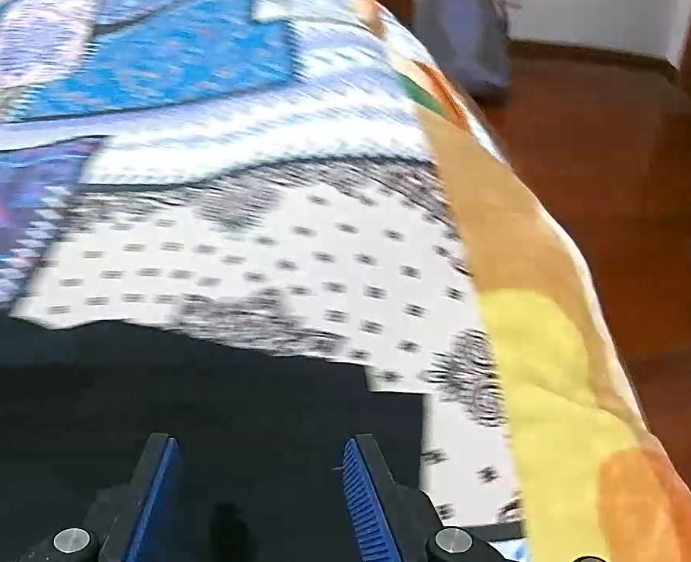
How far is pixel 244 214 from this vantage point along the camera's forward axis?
0.883 ft

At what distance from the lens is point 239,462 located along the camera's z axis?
162mm

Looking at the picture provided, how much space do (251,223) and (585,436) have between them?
0.20m

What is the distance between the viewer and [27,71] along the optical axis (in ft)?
1.60

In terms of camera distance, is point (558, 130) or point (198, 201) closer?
point (198, 201)

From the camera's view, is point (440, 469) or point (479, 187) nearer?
point (440, 469)

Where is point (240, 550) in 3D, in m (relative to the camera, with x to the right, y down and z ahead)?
(-0.033, 0.090, 0.141)

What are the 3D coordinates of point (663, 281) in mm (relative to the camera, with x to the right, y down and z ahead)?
(743, -20, 946)

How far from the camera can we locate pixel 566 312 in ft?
0.81

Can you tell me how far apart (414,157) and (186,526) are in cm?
24.6

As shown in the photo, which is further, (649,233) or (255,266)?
(649,233)

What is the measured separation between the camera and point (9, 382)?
0.16 m

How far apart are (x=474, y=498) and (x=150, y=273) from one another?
0.19 metres

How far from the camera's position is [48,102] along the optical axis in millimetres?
366

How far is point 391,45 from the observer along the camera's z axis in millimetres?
485

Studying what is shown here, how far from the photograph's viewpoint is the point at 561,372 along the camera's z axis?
22.1 centimetres

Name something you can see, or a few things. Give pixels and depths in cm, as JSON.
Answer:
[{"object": "floor", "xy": [624, 188], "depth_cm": 115.3}]

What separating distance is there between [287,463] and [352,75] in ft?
0.99
